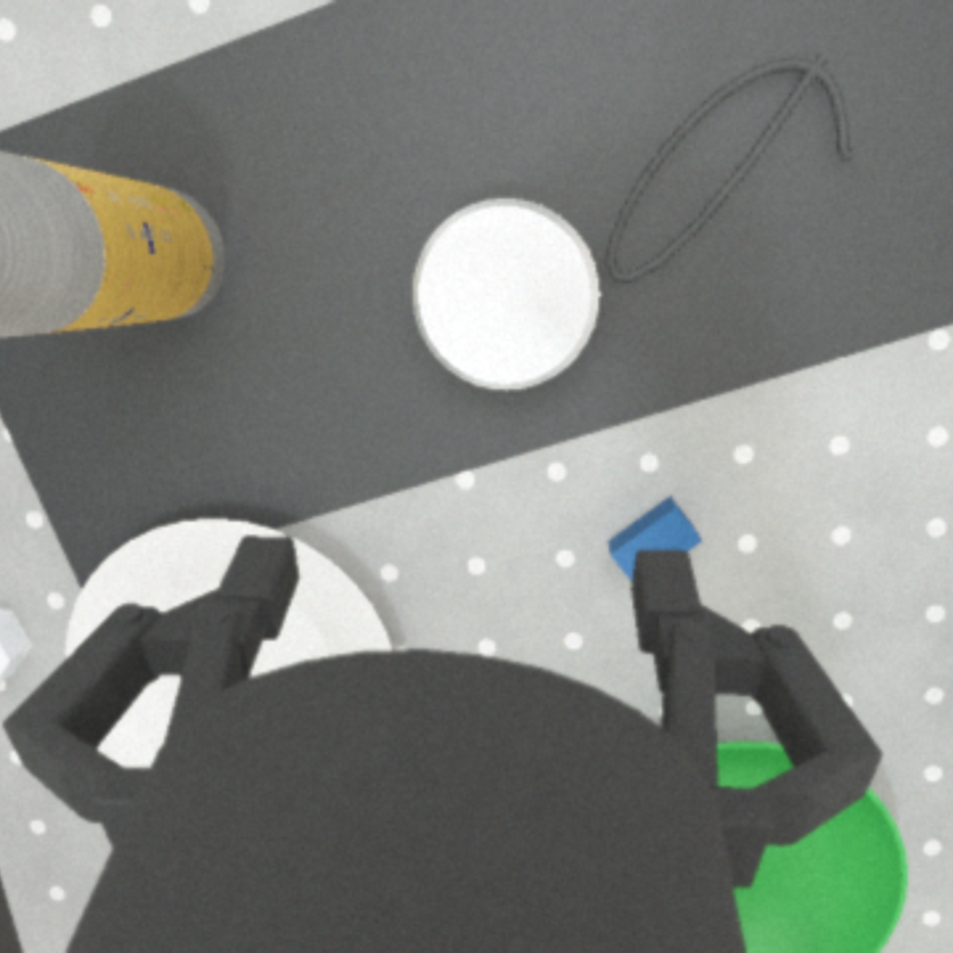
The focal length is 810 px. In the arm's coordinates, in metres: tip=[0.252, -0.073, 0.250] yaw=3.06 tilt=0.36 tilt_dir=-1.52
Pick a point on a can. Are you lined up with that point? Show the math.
Can: pixel (506, 295)
Spot straight below the gripper: (526, 390)
Gap right in the picture: about -0.009 m
Gap up in the picture: about 0.047 m
Picture right, in the arm's axes = (cos(yaw), sin(yaw)) = (cos(3.06), sin(3.06)) = (-0.997, 0.082)
Picture up, in the arm's axes = (-sin(yaw), cos(yaw)) = (-0.082, -0.997)
Move = gap right * picture right + gap up * picture up = -0.009 * (-0.997, 0.082) + 0.047 * (-0.082, -0.997) = (0.005, -0.048) m
New position = tip + move = (0.252, -0.073) + (0.005, -0.048) = (0.257, -0.121) m
Distance to move = sqrt(0.005^2 + (-0.048)^2) = 0.048 m
Lined up (within 0.02 m)? 0.048 >= 0.02, so no
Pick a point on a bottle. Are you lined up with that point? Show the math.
Bottle: pixel (19, 244)
Spot straight below the gripper: (526, 390)
Gap right in the picture: about -0.162 m
Gap up in the picture: about 0.061 m
Picture right, in the arm's axes = (cos(yaw), sin(yaw)) = (cos(3.06), sin(3.06)) = (-0.997, 0.082)
Picture up, in the arm's axes = (-sin(yaw), cos(yaw)) = (-0.082, -0.997)
Move = gap right * picture right + gap up * picture up = -0.162 * (-0.997, 0.082) + 0.061 * (-0.082, -0.997) = (0.157, -0.074) m
New position = tip + move = (0.252, -0.073) + (0.157, -0.074) = (0.409, -0.147) m
Distance to move = sqrt(0.157^2 + (-0.074)^2) = 0.174 m
Lined up (within 0.02 m)? 0.174 >= 0.02, so no
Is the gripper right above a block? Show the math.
Block: pixel (655, 533)
Spot straight below the gripper: (526, 390)
Gap right in the picture: about 0.067 m
Gap up in the picture: about -0.066 m
Picture right, in the arm's axes = (cos(yaw), sin(yaw)) = (cos(3.06), sin(3.06)) = (-0.997, 0.082)
Picture up, in the arm's axes = (-sin(yaw), cos(yaw)) = (-0.082, -0.997)
Move = gap right * picture right + gap up * picture up = 0.067 * (-0.997, 0.082) + (-0.066) * (-0.082, -0.997) = (-0.061, 0.071) m
New position = tip + move = (0.252, -0.073) + (-0.061, 0.071) = (0.191, -0.002) m
Distance to move = sqrt((-0.061)^2 + 0.071^2) = 0.094 m
Lined up (within 0.02 m)? 0.094 >= 0.02, so no
